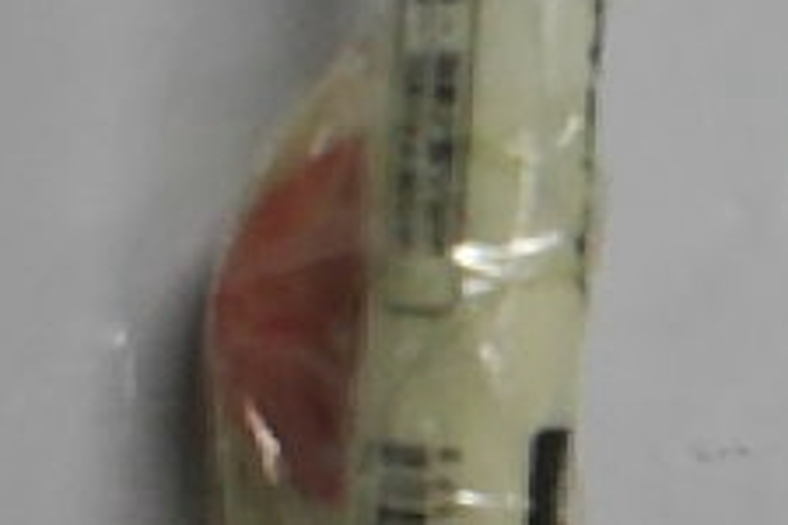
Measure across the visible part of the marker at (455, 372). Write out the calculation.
Physical size ≈ 1.3 cm
Edge pixels: (361, 365), (574, 381)
Size in pixels = √((574 − 361)² + (381 − 365)²) = 214 px
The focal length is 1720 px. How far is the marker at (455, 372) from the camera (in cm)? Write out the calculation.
Distance from the camera = focal length × physical size ÷ size in pixels = 1720 × 1.3 ÷ 214 = 10.4 cm
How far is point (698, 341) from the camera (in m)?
0.154
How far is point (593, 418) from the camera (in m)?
0.150
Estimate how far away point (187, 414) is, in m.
0.135
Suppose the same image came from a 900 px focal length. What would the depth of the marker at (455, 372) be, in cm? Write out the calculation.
Distance from the camera = focal length × physical size ÷ size in pixels = 900 × 1.3 ÷ 214 = 5.5 cm
